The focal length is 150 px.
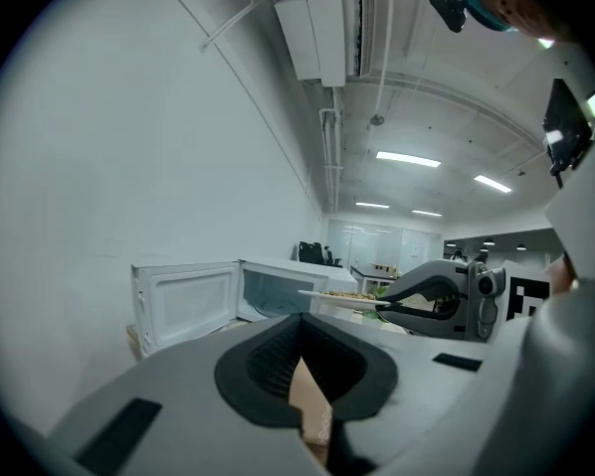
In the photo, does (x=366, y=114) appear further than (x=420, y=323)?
Yes

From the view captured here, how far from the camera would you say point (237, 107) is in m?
0.790

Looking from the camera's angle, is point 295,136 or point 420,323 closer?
point 420,323

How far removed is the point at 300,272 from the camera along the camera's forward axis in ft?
1.629

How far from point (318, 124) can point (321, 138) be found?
1.181ft

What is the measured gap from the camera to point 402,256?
14.685 feet

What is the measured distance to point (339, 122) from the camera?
1.734 m

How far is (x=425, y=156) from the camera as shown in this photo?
8.866 ft

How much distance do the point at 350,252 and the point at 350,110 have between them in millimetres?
3984

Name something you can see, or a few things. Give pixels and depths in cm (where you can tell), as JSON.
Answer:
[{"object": "microwave", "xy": [279, 285], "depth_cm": 75.5}, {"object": "plate", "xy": [350, 297]}]

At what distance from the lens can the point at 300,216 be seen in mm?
2620

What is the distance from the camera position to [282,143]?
152.0 cm

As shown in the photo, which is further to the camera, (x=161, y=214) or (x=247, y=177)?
(x=247, y=177)

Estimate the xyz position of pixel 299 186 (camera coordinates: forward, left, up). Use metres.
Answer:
(2.369, -0.040, 0.843)

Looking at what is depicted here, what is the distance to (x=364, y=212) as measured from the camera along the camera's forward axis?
4.882m

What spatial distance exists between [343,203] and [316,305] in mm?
5039

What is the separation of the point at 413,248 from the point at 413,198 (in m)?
1.786

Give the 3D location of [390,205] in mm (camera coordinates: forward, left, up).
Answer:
(4686, -3227, 1157)
